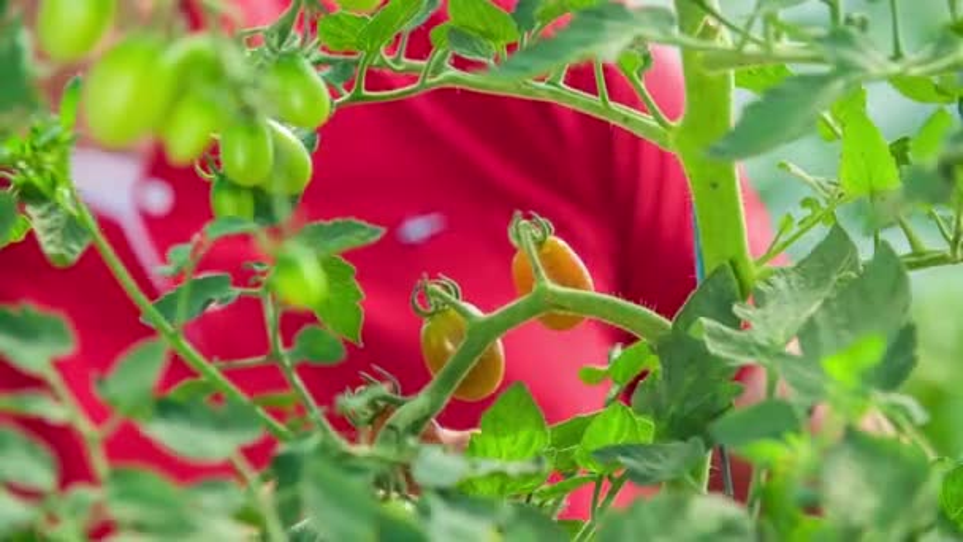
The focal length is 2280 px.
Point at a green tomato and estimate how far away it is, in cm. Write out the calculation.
Position in the image: (127, 92)
Edge pixels: (105, 146), (149, 35)
Size in the image = √((149 − 105)² + (146 − 35)²) = 119 px
Actual size ≈ 3.4 cm
Distance from the camera = focal length × actual size ÷ size in the image = 2280 × 3.4 ÷ 119 = 65.1 cm
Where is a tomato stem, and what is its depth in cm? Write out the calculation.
Position in the image: (167, 325)
Edge pixels: (72, 186), (281, 439)
Size in the image = √((281 − 72)² + (439 − 186)²) = 328 px
Actual size ≈ 11.3 cm
Distance from the camera = focal length × actual size ÷ size in the image = 2280 × 11.3 ÷ 328 = 78.5 cm
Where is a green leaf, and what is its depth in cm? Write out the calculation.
Position in the image: (781, 114)
Edge pixels: (715, 156), (845, 76)
Size in the image = √((845 − 715)² + (156 − 76)²) = 153 px
Actual size ≈ 4.8 cm
Distance from the camera = focal length × actual size ÷ size in the image = 2280 × 4.8 ÷ 153 = 71.5 cm
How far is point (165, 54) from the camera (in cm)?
64.8
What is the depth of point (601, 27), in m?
0.753
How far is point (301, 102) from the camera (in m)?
0.805
